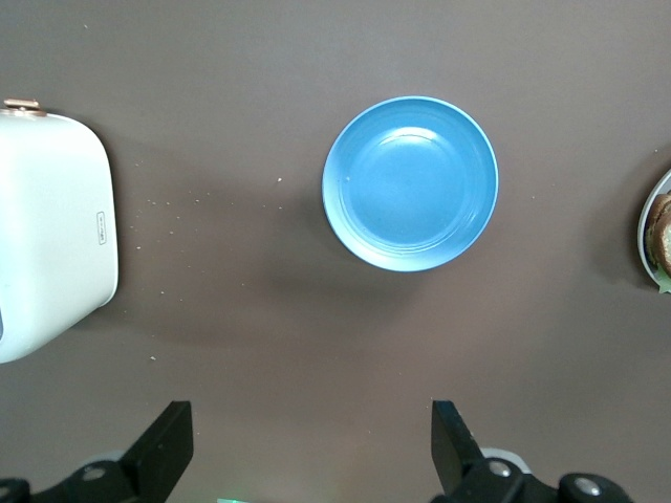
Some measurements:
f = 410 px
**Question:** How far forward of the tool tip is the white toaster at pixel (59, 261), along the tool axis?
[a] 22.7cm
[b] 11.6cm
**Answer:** a

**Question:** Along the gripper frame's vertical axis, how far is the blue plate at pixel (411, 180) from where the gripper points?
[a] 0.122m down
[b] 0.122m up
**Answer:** b

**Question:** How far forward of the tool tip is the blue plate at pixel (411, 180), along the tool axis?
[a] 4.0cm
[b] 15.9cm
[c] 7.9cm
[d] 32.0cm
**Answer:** d

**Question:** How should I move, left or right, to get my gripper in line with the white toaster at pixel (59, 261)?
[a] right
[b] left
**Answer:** b

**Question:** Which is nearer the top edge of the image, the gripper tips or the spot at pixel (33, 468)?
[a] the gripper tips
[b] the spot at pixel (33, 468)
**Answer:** a

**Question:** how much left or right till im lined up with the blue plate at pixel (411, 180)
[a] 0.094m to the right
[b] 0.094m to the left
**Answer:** a

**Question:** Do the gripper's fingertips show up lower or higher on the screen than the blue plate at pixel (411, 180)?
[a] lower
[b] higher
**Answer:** a

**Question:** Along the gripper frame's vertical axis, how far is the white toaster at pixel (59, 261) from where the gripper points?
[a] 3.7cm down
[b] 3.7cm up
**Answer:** b

